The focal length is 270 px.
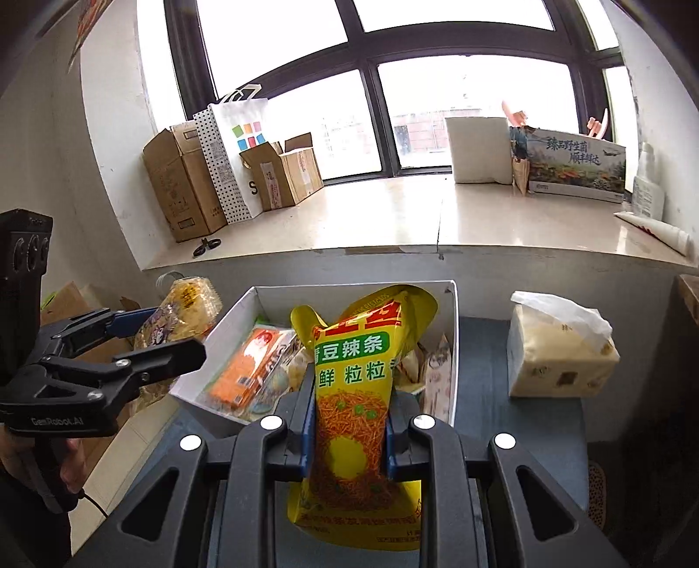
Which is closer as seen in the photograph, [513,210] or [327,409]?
[327,409]

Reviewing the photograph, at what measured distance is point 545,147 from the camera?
0.394 m

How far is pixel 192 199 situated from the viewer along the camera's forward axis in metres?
0.695

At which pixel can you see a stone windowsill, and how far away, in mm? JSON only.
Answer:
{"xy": [393, 218], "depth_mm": 476}

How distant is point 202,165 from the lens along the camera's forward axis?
0.672m

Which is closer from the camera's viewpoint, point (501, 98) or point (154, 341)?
point (154, 341)

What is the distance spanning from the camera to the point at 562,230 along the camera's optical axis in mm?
314

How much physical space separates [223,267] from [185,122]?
54.1cm

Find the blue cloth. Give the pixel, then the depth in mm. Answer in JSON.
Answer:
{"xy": [485, 362], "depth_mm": 322}

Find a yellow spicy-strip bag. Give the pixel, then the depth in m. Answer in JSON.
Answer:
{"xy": [354, 388], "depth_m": 0.093}

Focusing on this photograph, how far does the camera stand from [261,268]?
500 mm

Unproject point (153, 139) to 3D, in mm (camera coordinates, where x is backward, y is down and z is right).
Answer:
(-587, -531, -621)

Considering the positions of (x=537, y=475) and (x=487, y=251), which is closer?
(x=537, y=475)

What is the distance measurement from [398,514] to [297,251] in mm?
421

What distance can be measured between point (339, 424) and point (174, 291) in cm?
14.5

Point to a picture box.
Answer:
[572,166]

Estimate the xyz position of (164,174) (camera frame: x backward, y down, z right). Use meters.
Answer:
(-0.666, -0.424, -0.596)

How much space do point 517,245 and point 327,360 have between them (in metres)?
0.328

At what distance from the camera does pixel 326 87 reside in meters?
0.709

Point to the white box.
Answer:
(452, 331)

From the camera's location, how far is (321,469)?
0.082 metres

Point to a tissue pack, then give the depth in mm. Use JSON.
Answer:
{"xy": [558, 349], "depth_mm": 214}

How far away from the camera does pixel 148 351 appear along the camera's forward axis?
10.7 centimetres
